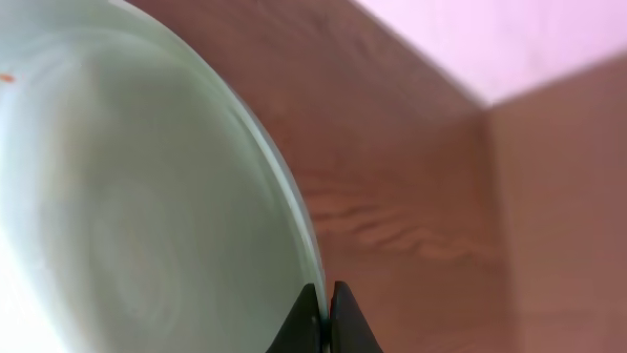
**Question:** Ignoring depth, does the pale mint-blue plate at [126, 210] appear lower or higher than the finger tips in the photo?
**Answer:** higher

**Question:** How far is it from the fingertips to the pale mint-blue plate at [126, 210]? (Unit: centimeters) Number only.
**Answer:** 9.8

